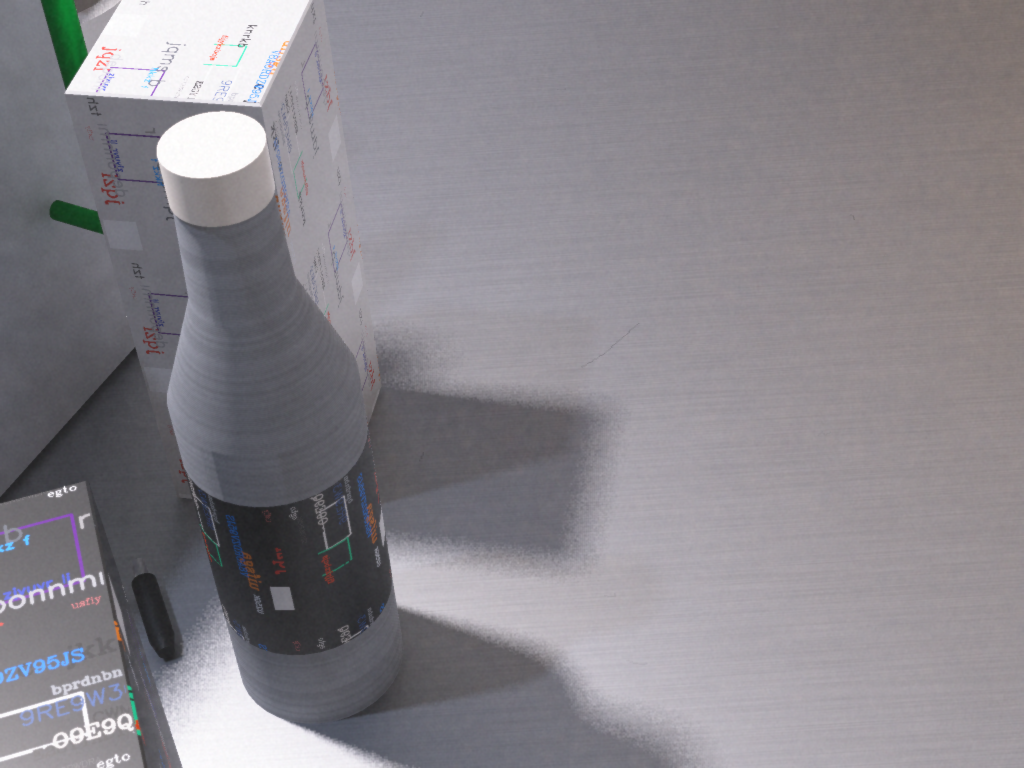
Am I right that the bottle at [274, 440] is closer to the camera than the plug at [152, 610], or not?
yes

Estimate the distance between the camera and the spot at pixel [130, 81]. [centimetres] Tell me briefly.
Somewhere near 57.5 centimetres.

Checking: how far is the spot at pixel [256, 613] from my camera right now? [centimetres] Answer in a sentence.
I'd estimate 59.0 centimetres.

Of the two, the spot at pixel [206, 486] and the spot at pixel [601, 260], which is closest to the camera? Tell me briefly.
The spot at pixel [206, 486].

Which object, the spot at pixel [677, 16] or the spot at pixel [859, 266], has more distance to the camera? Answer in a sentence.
The spot at pixel [677, 16] is further away.

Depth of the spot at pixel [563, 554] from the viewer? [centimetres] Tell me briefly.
Depth: 67.8 centimetres.

